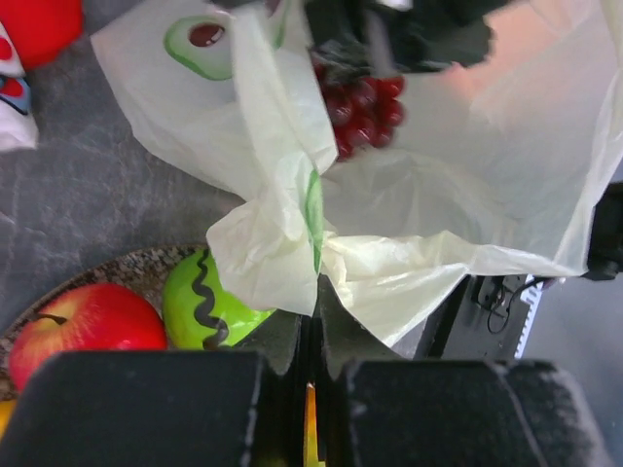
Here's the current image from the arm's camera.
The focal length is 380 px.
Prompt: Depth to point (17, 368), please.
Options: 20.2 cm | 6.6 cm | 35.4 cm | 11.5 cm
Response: 20.2 cm

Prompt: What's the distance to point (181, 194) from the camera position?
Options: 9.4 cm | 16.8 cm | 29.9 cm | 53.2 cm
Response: 29.9 cm

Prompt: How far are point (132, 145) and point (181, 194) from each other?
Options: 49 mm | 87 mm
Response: 49 mm

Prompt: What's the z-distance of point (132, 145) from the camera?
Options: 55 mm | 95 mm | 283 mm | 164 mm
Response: 283 mm

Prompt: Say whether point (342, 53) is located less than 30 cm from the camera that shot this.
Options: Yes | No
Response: Yes

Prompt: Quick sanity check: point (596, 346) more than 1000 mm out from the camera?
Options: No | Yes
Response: No

